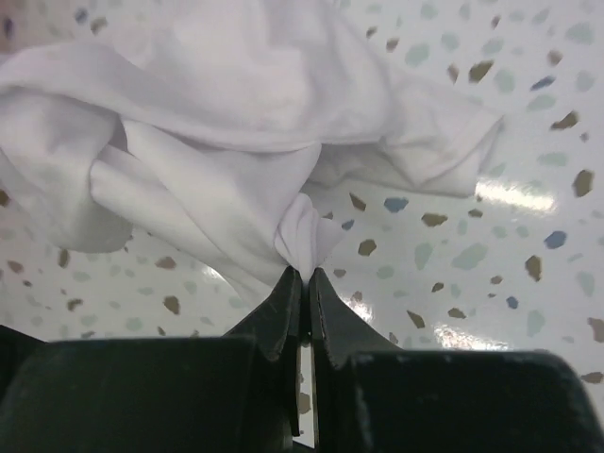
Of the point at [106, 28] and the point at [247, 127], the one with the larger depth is the point at [106, 28].
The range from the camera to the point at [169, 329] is 0.344 m.
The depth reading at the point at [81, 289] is 0.364 m.
